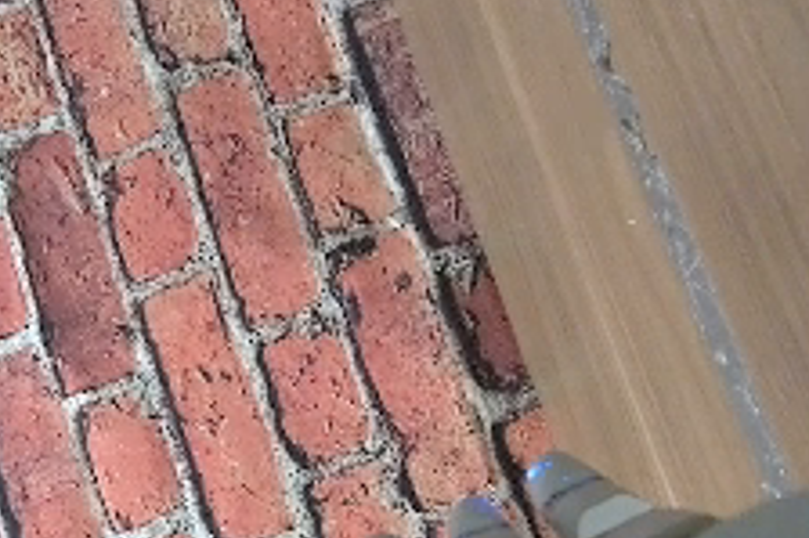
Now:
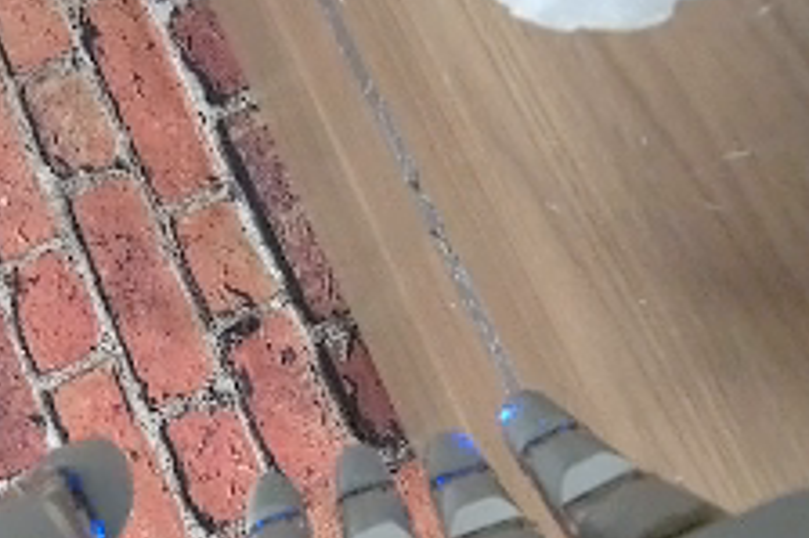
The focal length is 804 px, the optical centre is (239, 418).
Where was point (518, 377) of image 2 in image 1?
[721, 306]
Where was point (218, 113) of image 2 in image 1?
[344, 3]
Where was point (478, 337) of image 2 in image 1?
[665, 260]
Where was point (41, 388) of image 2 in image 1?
[132, 297]
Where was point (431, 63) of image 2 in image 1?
out of view
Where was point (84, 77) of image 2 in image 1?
out of view
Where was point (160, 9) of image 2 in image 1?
out of view
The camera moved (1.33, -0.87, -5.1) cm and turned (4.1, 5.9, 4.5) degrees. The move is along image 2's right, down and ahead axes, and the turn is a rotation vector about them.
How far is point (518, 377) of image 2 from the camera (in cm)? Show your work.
Match in image 1: (721, 306)
Lens distortion: small, but non-square pixels can throw off triangulation
Estimated depth ≈ 33.2 cm
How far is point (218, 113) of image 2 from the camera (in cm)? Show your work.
Match in image 1: (344, 3)
Lens distortion: small, but non-square pixels can throw off triangulation
Estimated depth ≈ 66.2 cm
